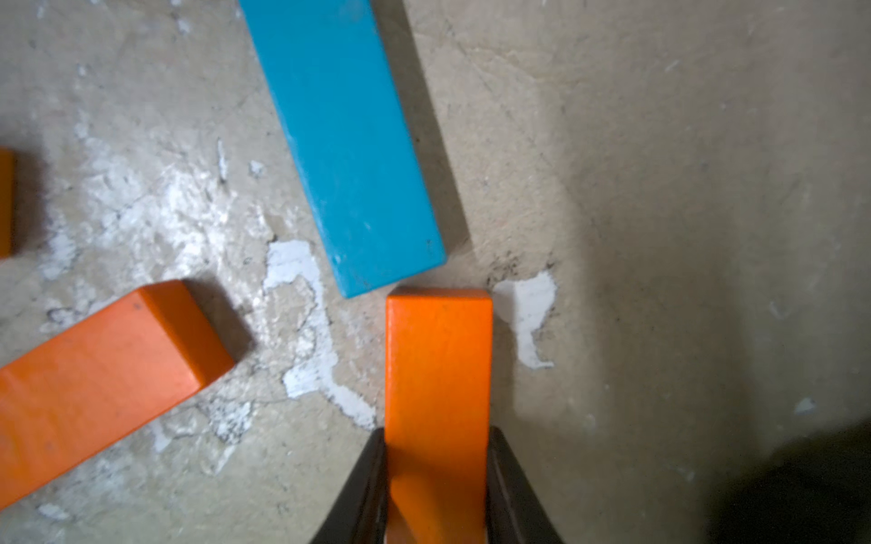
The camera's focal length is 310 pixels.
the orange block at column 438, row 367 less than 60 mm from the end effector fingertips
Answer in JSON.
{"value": true}
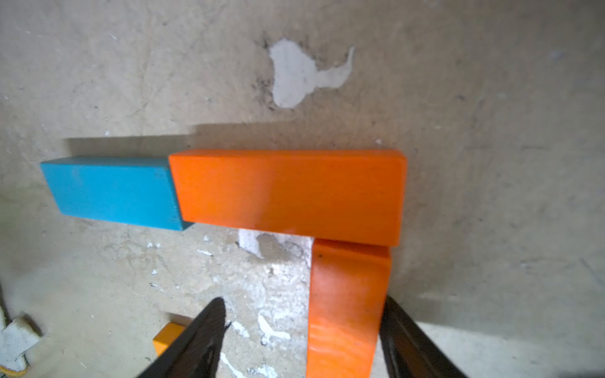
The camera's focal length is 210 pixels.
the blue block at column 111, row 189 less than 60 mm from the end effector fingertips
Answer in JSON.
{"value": false}
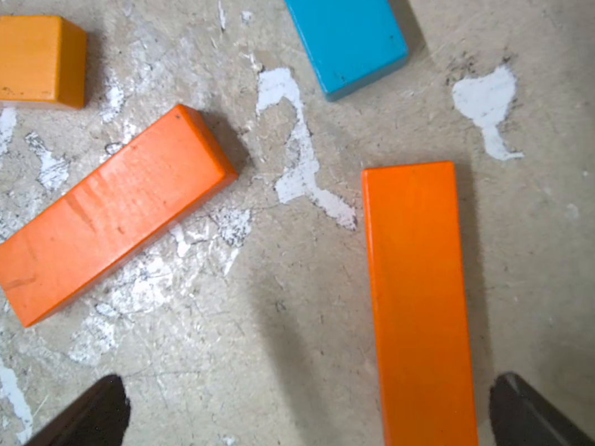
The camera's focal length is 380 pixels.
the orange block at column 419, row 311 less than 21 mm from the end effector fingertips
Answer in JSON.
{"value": false}
